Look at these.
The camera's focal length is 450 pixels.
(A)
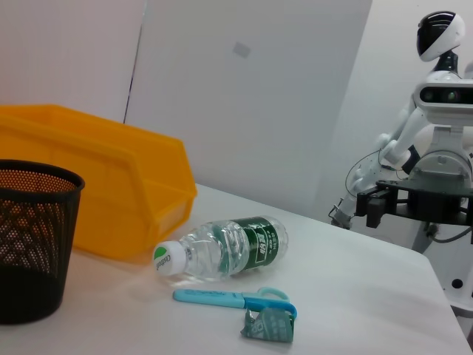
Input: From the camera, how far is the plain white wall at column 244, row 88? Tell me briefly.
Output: It's 834 mm away.
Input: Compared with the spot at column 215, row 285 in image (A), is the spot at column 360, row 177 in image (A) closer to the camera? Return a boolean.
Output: False
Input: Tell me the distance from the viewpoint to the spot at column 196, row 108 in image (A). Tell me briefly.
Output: Depth: 861 mm.
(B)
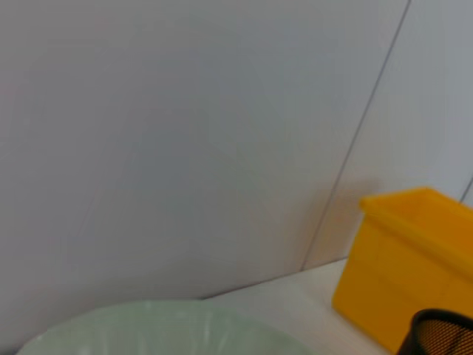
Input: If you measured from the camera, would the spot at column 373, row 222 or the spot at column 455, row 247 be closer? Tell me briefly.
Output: The closer one is the spot at column 373, row 222.
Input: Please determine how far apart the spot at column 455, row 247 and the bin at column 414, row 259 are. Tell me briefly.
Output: Estimated: 125 mm.
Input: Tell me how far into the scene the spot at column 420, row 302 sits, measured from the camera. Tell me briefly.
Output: Depth: 387 mm.
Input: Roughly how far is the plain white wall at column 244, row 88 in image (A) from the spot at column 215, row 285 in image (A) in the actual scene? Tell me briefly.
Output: 459 mm
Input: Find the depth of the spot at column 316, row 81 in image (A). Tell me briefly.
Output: 806 mm from the camera.
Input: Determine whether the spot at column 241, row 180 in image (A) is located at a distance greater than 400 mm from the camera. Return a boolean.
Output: True
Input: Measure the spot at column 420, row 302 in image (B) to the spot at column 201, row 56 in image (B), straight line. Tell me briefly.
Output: About 274 mm.
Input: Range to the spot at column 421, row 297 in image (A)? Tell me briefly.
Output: The depth is 580 mm.
